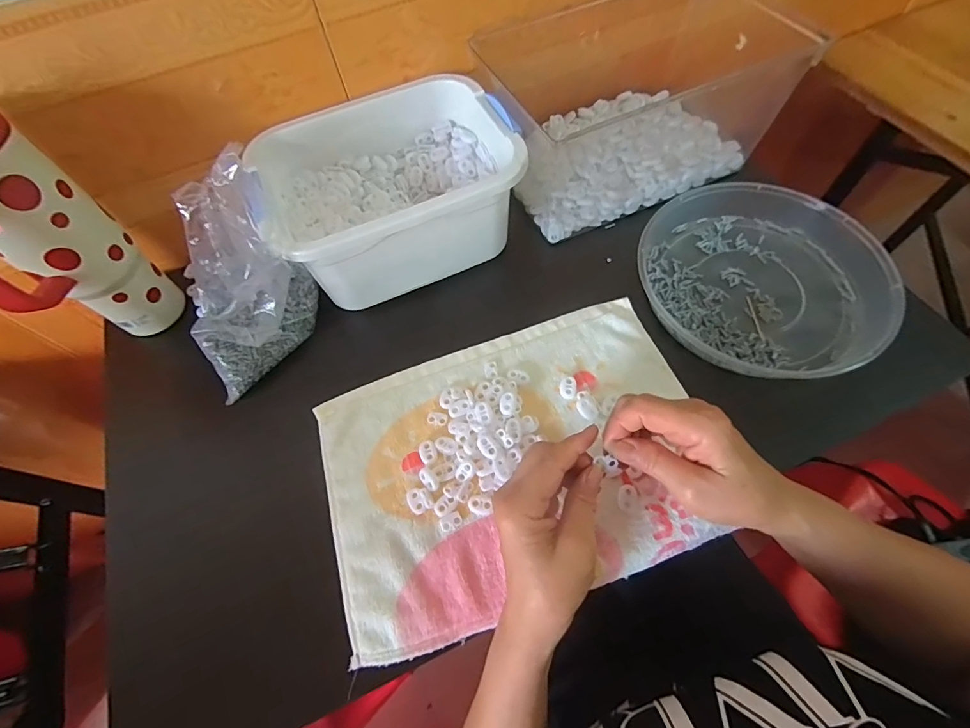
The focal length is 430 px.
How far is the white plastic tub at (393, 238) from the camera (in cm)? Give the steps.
Opposite edges: (272, 238), (524, 142)
Real size ≈ 28.7 cm
Size in pixels = √((524 - 272)² + (238 - 142)²) = 270 px
Depth = focal length × real size / size in pixels = 430 × 28.7 / 270 = 45.7 cm
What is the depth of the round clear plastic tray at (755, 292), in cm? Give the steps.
Opposite edges: (640, 279), (903, 281)
Real size ≈ 26.6 cm
Size in pixels = √((903 - 640)² + (281 - 279)²) = 263 px
Depth = focal length × real size / size in pixels = 430 × 26.6 / 263 = 43.5 cm
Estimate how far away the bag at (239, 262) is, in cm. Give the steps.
Opposite edges: (183, 185), (279, 362)
Real size ≈ 19.0 cm
Size in pixels = √((279 - 183)² + (362 - 185)²) = 201 px
Depth = focal length × real size / size in pixels = 430 × 19.0 / 201 = 40.6 cm
